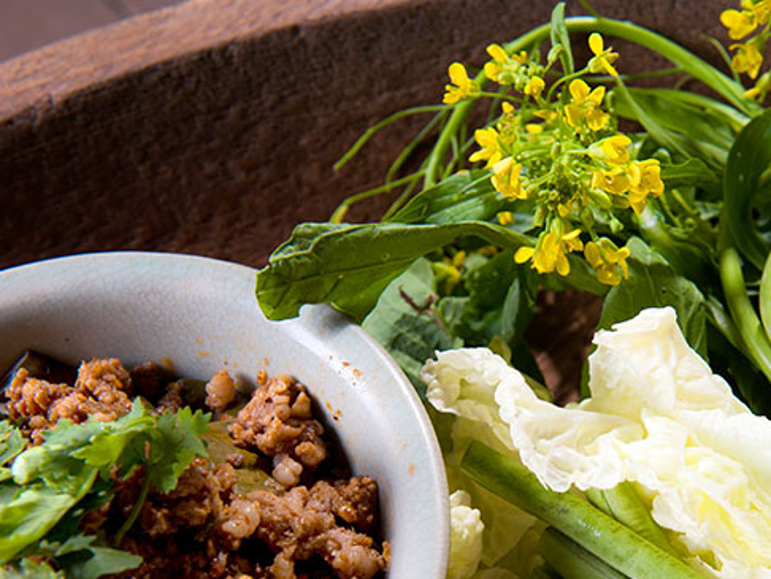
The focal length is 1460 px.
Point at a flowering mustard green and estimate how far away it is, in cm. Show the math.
Pixel: (559, 154)
Edge pixels: (495, 43), (619, 281)
Size in the image = √((619 - 495)² + (281 - 43)²) = 268 px
Real size ≈ 6.1 cm
Distance = focal length × real size / size in the image = 1460 × 6.1 / 268 = 33.2 cm
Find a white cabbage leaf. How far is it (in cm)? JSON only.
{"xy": [692, 473], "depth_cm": 32.8}
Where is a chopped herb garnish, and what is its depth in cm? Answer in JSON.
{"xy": [35, 498], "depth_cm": 27.3}
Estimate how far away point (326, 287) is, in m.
0.324
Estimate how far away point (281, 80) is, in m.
0.390
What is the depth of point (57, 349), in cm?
33.1
